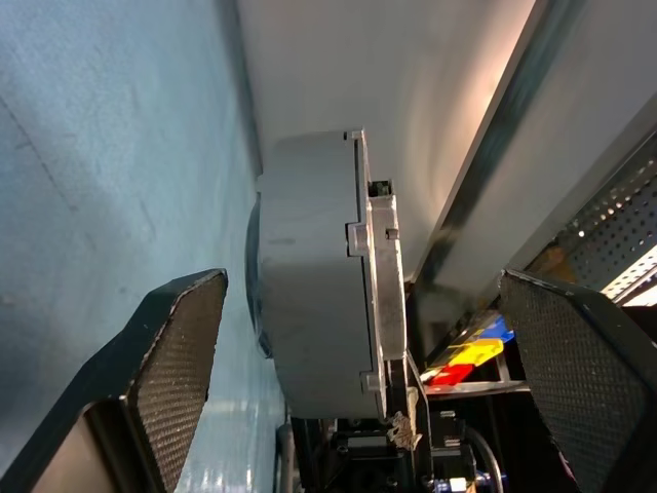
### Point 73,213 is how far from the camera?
15.9 cm

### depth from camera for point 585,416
7.2 cm

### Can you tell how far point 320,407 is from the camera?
11.4 cm

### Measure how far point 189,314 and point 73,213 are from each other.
11.2 cm

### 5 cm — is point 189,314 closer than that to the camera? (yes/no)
no

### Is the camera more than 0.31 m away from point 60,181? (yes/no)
no

